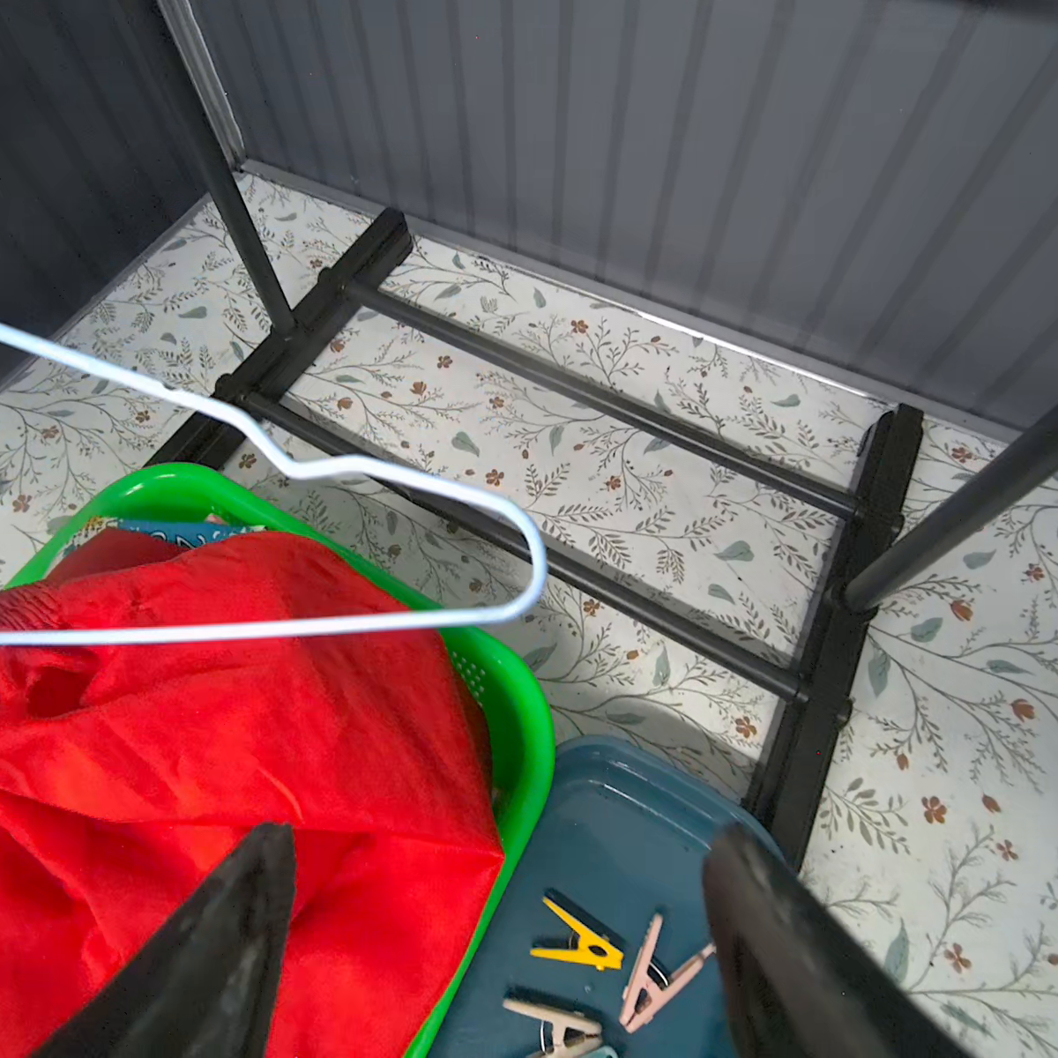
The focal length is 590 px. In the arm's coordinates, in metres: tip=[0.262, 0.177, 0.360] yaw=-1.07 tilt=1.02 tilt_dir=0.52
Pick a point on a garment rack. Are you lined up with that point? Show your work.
Garment rack: at (782, 802)
Spot straight below the gripper: (526, 901)
Gap right in the picture ≈ 0.163 m
Gap up in the picture ≈ 0.052 m
Picture right, in the arm's axes = (cos(yaw), sin(yaw)) = (cos(-1.07), sin(-1.07)) = (0.480, -0.877)
Picture up, in the arm's axes = (-sin(yaw), cos(yaw)) = (0.877, 0.480)
Move = gap right × picture right + gap up × picture up = 0.163 × (0.480, -0.877) + 0.052 × (0.877, 0.480) = (0.124, -0.118) m
Goal = tip + move = (0.262, 0.177) + (0.124, -0.118) = (0.386, 0.059) m
Distance to move = √(0.124² + (-0.118)²) = 0.171 m
Lined up (within 0.02 m)? 0.171 ≥ 0.02, so no
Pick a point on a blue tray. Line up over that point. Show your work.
Blue tray: at (629, 824)
Spot straight below the gripper: (526, 901)
Gap right in the picture ≈ 0.071 m
Gap up in the picture ≈ 0.043 m
Picture right, in the arm's axes = (cos(yaw), sin(yaw)) = (cos(-1.07), sin(-1.07)) = (0.480, -0.877)
Picture up, in the arm's axes = (-sin(yaw), cos(yaw)) = (0.877, 0.480)
Move = gap right × picture right + gap up × picture up = 0.071 × (0.480, -0.877) + 0.043 × (0.877, 0.480) = (0.072, -0.042) m
Goal = tip + move = (0.262, 0.177) + (0.072, -0.042) = (0.334, 0.135) m
Distance to move = √(0.072² + (-0.042)²) = 0.083 m
Lined up before moving (within 0.02 m)? 0.083 ≥ 0.02, so no
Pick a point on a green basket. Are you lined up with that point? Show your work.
Green basket: at (176, 490)
Spot straight below the gripper: (526, 901)
Gap right in the picture ≈ -0.259 m
Gap up in the picture ≈ 0.241 m
Picture right, in the arm's axes = (cos(yaw), sin(yaw)) = (cos(-1.07), sin(-1.07)) = (0.480, -0.877)
Picture up, in the arm's axes = (-sin(yaw), cos(yaw)) = (0.877, 0.480)
Move = gap right × picture right + gap up × picture up = -0.259 × (0.480, -0.877) + 0.241 × (0.877, 0.480) = (0.087, 0.343) m
Goal = tip + move = (0.262, 0.177) + (0.087, 0.343) = (0.349, 0.520) m
Distance to move = √(0.087² + 0.343²) = 0.354 m
Lined up (within 0.02 m)? 0.354 ≥ 0.02, so no
